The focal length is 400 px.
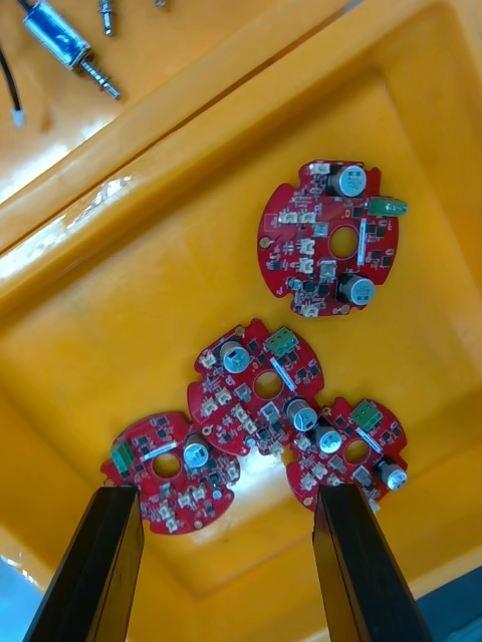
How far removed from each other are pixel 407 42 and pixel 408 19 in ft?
0.10

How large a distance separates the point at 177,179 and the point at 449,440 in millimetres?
269

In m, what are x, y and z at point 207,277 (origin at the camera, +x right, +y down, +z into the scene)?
(-0.015, -0.021, 0.242)

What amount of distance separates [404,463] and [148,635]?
21.3cm

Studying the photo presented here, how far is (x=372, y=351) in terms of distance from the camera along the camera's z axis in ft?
0.87

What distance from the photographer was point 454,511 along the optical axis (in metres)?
0.26

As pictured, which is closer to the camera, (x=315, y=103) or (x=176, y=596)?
(x=315, y=103)

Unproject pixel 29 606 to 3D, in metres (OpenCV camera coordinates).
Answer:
(-0.152, 0.222, 0.293)

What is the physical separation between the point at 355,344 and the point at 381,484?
110 millimetres

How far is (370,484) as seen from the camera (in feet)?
0.93

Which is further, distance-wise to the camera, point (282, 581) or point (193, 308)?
point (282, 581)

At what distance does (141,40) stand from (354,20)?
0.11 metres

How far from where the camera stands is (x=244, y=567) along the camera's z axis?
0.31 m

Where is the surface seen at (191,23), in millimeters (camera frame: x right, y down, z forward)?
(-21, -151, 204)

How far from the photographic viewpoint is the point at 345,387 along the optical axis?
27.3 cm

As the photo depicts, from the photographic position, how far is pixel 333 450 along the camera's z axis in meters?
0.26

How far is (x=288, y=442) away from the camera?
27.1 cm

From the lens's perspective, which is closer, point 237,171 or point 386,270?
point 237,171

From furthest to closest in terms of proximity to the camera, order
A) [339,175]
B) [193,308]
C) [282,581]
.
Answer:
[282,581] → [193,308] → [339,175]

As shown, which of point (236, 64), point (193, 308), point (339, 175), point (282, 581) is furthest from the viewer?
point (282, 581)

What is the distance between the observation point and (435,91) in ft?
0.63

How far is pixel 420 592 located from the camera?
0.24m

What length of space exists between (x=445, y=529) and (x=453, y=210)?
20.6 cm
